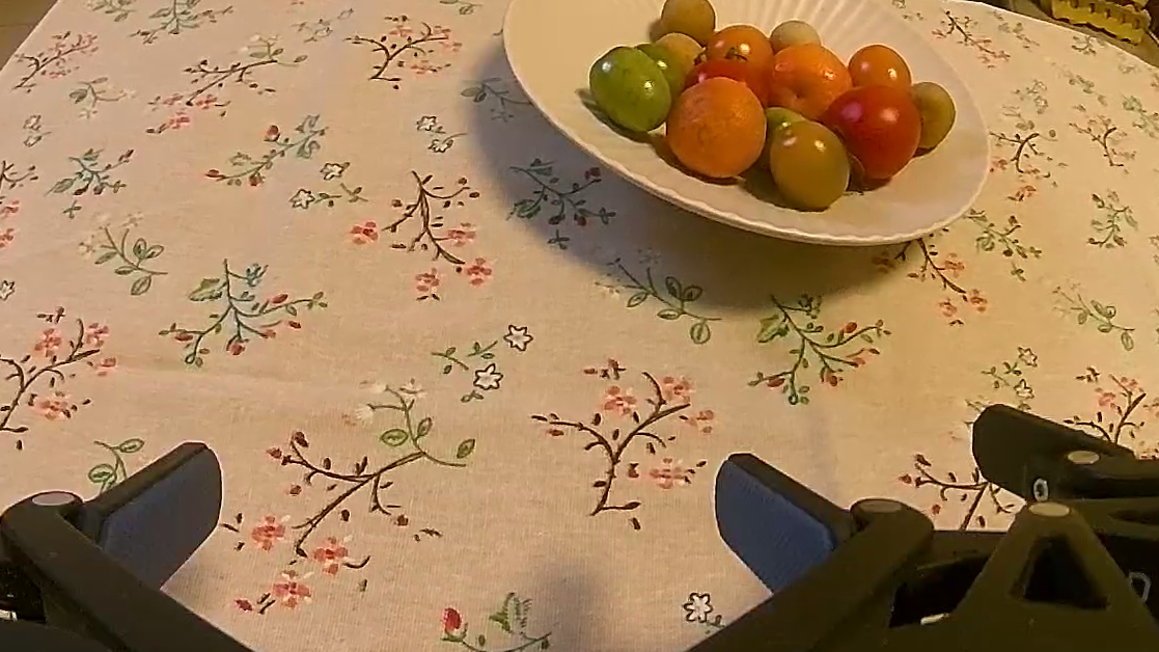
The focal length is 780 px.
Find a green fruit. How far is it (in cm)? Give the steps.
Location: (627, 84)
Endpoints: (608, 54), (654, 128)
Apparent size = √((654 - 608)² + (128 - 54)²) = 87 px
Real size ≈ 3.2 cm
Distance from the camera = focal length · real size / apparent size = 780 · 3.2 / 87 = 28.7 cm
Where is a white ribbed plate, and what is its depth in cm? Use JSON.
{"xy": [592, 0], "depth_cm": 33.1}
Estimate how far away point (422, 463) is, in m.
0.225
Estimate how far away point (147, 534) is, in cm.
10.4
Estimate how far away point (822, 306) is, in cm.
25.5
